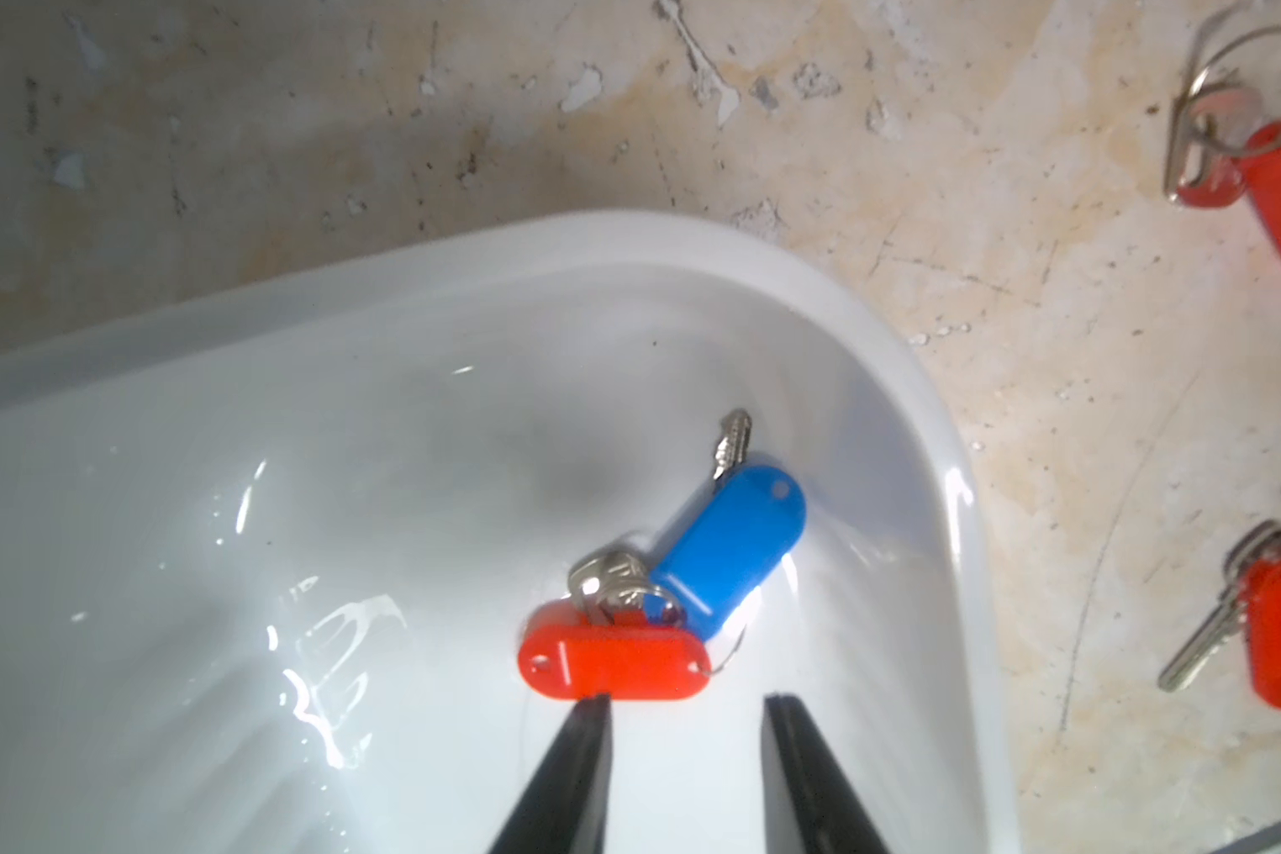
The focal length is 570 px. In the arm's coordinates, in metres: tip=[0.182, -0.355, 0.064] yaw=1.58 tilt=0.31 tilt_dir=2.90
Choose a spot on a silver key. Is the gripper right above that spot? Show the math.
Silver key: at (735, 425)
Going straight down, the gripper lands at: (692, 601)
Gap right in the picture ≈ 0.011 m
Gap up in the picture ≈ 0.037 m
Picture right, in the arm's axes = (cos(yaw), sin(yaw)) = (cos(1.58), sin(1.58)) = (-0.009, 1.000)
Picture up, in the arm's axes = (-sin(yaw), cos(yaw)) = (-1.000, -0.009)
Move = gap right × picture right + gap up × picture up = 0.011 × (-0.009, 1.000) + 0.037 × (-1.000, -0.009) = (-0.037, 0.011) m
New position = tip + move = (0.182, -0.355) + (-0.037, 0.011) = (0.145, -0.344) m
Distance to move = √((-0.037)² + 0.011²) = 0.039 m
Lined up (within 0.02 m)? 0.039 ≥ 0.02, so no
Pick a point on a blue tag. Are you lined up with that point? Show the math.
Blue tag: at (747, 526)
Going straight down, the gripper lands at: (692, 601)
Gap right in the picture ≈ 0.013 m
Gap up in the picture ≈ 0.016 m
Picture right, in the arm's axes = (cos(yaw), sin(yaw)) = (cos(1.58), sin(1.58)) = (-0.009, 1.000)
Picture up, in the arm's axes = (-sin(yaw), cos(yaw)) = (-1.000, -0.009)
Move = gap right × picture right + gap up × picture up = 0.013 × (-0.009, 1.000) + 0.016 × (-1.000, -0.009) = (-0.016, 0.013) m
New position = tip + move = (0.182, -0.355) + (-0.016, 0.013) = (0.166, -0.342) m
Distance to move = √((-0.016)² + 0.013²) = 0.021 m
Lined up (within 0.02 m)? 0.021 ≥ 0.02, so no
